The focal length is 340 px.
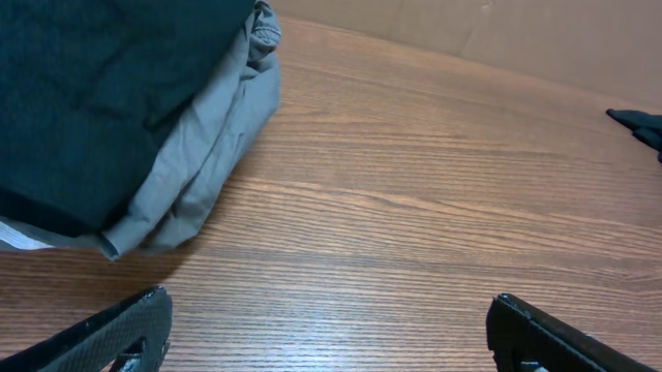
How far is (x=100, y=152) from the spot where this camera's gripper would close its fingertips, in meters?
0.115

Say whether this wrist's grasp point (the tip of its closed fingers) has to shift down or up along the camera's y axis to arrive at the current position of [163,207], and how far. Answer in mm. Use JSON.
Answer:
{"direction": "up", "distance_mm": 24}

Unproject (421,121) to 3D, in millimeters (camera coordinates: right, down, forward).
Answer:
(116, -85, 436)

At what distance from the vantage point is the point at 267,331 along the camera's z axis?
0.699 feet

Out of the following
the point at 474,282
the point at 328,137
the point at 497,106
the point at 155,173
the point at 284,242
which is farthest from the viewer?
the point at 497,106

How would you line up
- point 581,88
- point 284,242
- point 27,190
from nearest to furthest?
point 27,190 < point 284,242 < point 581,88

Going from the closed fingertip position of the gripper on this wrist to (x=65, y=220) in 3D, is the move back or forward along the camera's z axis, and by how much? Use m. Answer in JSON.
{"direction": "forward", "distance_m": 0.033}

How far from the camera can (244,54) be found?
0.729ft

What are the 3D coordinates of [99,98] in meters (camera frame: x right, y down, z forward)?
(-0.099, -0.037, 0.141)

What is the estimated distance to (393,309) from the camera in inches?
9.72

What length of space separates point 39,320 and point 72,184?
11.2cm

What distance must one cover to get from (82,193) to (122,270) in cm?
10.4

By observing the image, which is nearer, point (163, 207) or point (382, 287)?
point (163, 207)

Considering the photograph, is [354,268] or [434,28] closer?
[354,268]

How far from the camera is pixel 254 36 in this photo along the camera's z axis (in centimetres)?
23.8

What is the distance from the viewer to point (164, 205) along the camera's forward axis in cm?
16.7

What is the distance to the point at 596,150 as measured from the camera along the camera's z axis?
1.709 ft

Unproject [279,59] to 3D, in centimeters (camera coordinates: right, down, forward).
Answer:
(-6.9, -16.9, 44.5)

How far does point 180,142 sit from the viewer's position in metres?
0.177

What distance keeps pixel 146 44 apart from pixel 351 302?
7.88 inches

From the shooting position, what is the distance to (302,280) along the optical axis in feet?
0.796

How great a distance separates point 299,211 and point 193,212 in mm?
105

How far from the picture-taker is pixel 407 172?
1.177 feet

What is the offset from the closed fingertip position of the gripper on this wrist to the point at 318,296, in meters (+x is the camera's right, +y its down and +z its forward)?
(-0.009, 0.044, 0.143)

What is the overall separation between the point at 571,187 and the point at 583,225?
0.221 ft

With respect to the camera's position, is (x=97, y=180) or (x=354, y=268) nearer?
(x=97, y=180)

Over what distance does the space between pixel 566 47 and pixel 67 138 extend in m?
0.798
